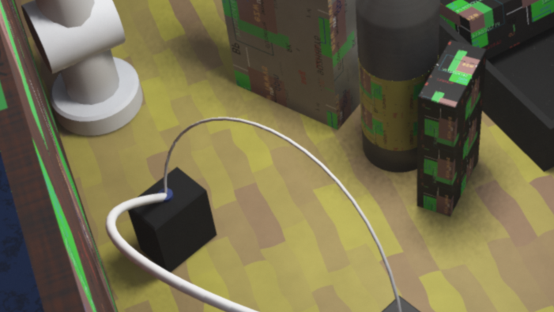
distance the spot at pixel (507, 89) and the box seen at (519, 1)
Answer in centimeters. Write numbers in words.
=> fifteen centimetres
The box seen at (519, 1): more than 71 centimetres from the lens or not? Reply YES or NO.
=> YES
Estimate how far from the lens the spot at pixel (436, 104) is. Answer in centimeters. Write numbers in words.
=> one hundred eight centimetres
